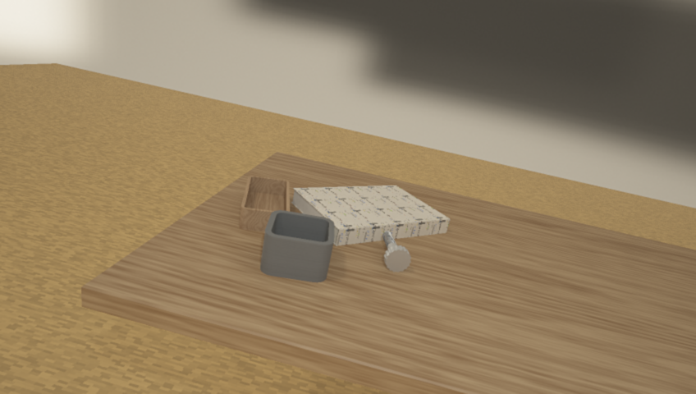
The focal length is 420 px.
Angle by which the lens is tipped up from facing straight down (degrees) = 70
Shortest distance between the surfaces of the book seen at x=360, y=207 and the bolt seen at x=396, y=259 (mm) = 13
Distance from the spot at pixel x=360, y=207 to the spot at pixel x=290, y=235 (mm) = 180
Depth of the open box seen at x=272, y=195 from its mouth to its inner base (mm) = 30
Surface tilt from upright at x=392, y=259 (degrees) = 0
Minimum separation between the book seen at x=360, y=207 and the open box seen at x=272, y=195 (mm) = 9
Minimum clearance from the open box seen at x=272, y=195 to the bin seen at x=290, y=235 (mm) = 37
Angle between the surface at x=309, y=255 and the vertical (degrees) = 0
